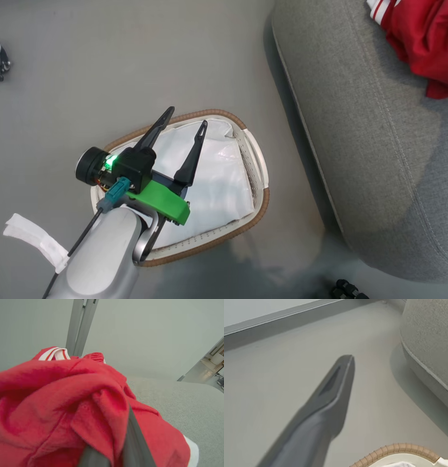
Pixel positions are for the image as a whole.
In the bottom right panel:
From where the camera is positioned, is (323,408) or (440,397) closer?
(323,408)

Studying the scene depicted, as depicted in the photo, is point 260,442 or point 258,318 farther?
point 258,318

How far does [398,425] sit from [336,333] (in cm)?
28.5

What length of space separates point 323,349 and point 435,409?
29.1 cm

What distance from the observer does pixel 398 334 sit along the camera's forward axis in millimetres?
640

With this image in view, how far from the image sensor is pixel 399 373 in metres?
0.56

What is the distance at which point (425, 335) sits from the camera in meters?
0.39

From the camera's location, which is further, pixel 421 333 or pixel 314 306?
pixel 314 306

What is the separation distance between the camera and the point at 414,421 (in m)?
0.49

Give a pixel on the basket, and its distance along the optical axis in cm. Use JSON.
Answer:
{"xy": [397, 451], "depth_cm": 30.7}

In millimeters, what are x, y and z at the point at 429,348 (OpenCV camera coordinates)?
(156, -57, 392)

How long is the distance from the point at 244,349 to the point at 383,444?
364 millimetres

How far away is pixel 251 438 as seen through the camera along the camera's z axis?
1.557 ft

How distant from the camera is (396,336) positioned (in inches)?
24.99

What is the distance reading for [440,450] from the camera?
453mm

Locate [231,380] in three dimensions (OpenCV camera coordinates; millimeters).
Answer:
(-198, -7, 545)

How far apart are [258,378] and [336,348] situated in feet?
0.58

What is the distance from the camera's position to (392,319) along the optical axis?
68.1 centimetres
